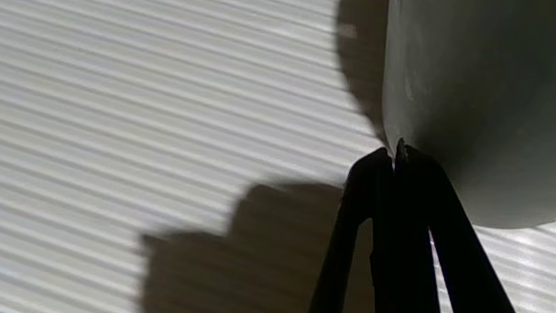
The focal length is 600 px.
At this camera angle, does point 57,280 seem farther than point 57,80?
No

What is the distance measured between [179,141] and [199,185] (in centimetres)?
1.3

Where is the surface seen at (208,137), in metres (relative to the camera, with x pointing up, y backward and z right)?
(0.004, -0.150, -0.017)

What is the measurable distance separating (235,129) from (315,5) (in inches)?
1.65

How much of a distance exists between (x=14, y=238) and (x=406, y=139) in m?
0.092

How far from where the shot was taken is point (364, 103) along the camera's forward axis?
15.0 centimetres

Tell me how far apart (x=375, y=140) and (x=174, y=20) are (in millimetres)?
63

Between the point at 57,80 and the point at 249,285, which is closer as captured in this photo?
the point at 249,285

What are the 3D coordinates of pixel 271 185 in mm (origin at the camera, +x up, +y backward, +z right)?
(-7, -144, -1)

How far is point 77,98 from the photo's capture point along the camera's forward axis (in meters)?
0.158

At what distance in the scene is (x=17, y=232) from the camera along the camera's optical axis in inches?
5.70

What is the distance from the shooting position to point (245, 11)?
6.46 inches

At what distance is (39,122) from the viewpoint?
155 millimetres

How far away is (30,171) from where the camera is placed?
0.493 ft

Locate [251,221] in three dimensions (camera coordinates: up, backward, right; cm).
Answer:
(-1.5, -14.0, -0.6)

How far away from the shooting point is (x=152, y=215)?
142mm

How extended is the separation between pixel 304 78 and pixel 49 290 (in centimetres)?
7.9

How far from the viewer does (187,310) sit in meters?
0.133

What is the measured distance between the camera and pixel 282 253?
137mm
